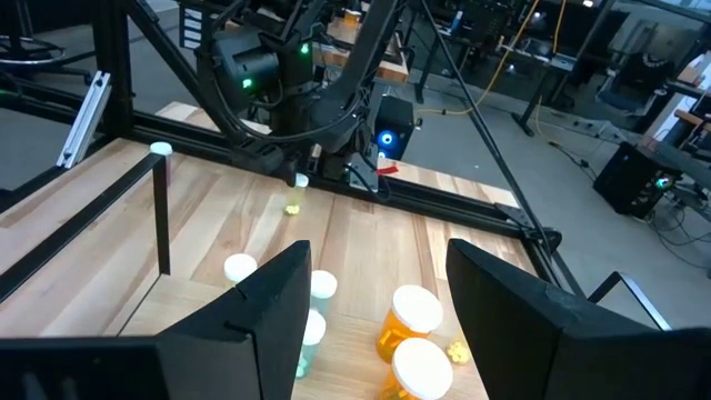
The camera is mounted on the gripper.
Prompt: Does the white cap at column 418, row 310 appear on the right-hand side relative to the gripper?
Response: yes

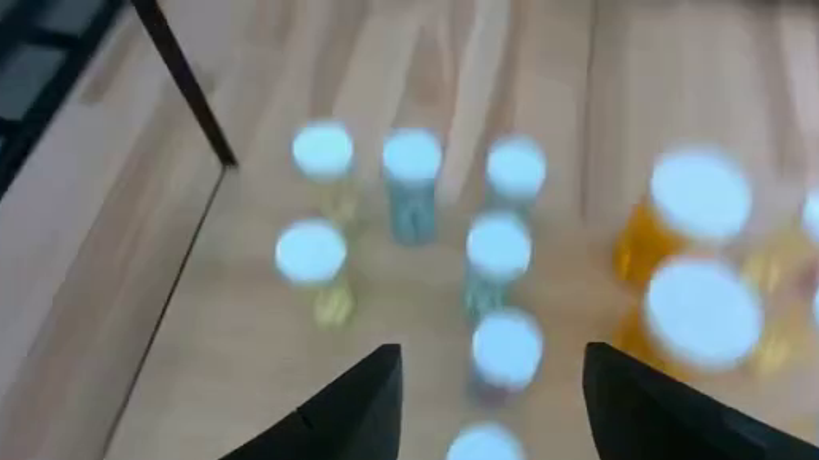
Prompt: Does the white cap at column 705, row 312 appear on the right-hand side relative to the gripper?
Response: yes

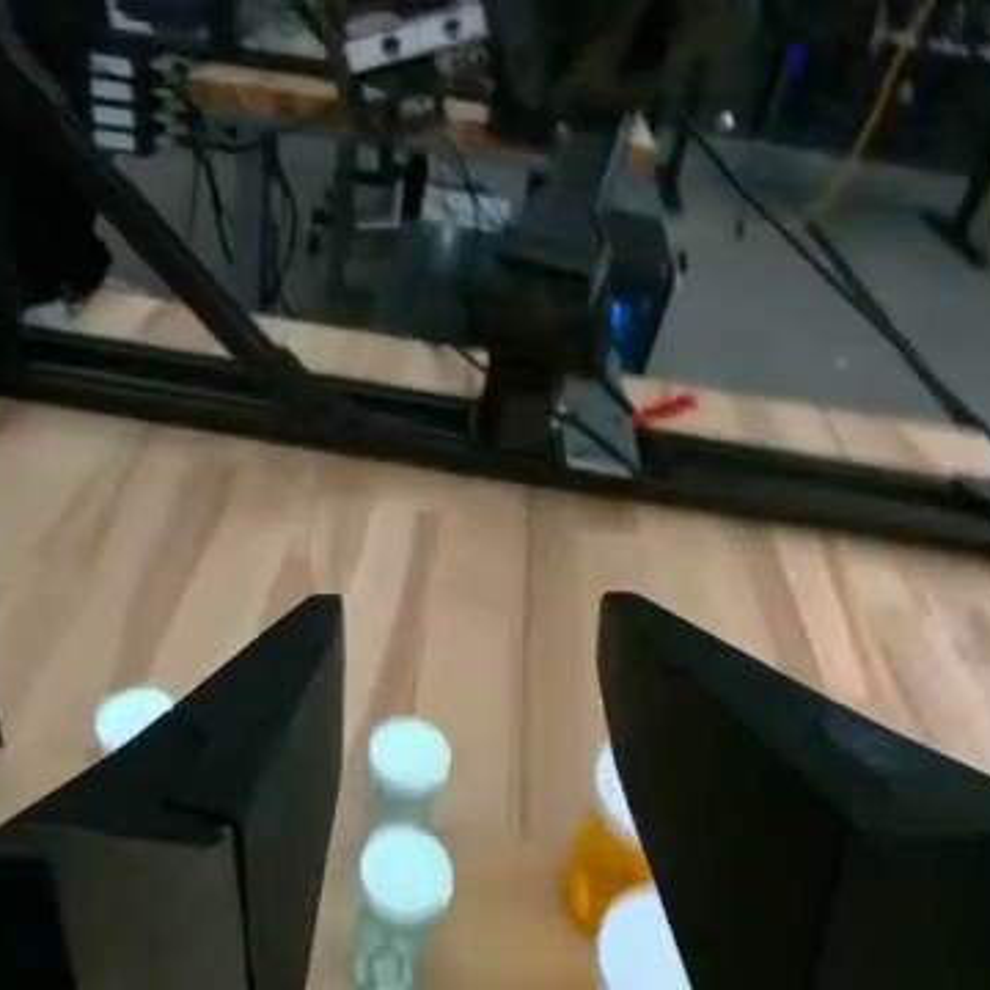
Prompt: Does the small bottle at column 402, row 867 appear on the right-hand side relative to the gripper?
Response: no

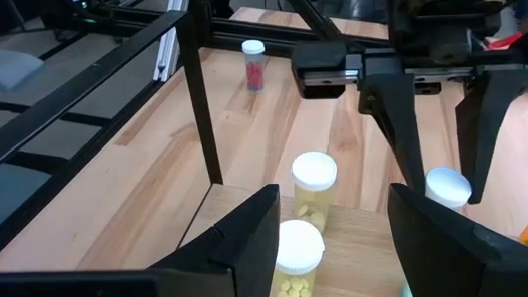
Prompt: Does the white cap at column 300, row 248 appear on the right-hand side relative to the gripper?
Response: no

